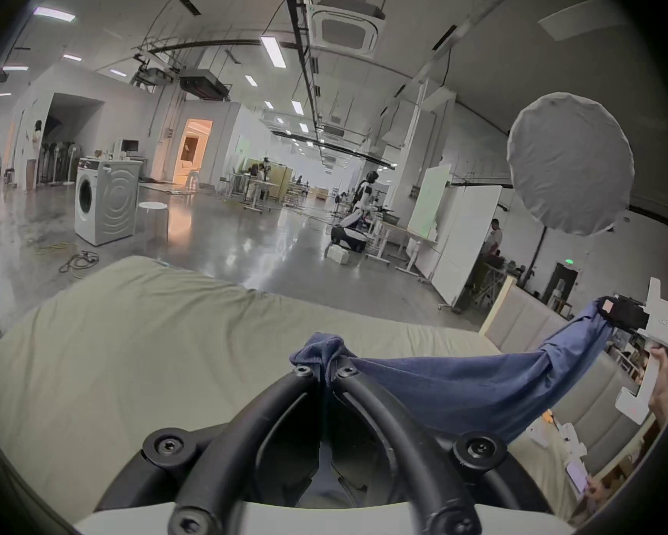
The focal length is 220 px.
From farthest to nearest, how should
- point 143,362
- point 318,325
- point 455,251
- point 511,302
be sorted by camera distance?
point 455,251
point 511,302
point 318,325
point 143,362

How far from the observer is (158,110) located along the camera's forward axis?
409.5cm

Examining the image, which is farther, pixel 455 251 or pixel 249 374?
pixel 455 251

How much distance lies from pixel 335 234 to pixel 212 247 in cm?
224.4

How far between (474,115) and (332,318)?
26.311 ft

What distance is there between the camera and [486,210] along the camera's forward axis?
2.345m

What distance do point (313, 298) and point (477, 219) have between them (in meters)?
2.390

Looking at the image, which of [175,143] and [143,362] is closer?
[143,362]

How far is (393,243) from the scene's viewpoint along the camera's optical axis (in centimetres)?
584.4

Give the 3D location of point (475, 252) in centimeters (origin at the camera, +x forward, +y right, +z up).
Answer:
(244.9, 181.0, 18.0)

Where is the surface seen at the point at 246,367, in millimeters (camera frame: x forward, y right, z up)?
(505, -226, -261)

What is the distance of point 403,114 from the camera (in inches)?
221.39

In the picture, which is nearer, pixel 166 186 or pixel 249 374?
pixel 249 374

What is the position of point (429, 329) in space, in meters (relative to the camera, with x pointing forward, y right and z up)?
(1.014, 0.481, -0.313)

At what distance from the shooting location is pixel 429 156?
5253mm

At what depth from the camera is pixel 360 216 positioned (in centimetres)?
403.7

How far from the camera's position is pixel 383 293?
261.8 cm

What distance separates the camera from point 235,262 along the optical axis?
2.215m

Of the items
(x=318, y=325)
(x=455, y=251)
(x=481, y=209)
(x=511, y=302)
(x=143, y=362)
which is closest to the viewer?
(x=143, y=362)

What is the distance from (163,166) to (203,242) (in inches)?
213.73

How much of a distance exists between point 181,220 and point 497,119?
8.664 meters

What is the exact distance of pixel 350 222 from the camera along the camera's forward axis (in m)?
4.082

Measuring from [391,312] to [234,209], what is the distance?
4.170 meters
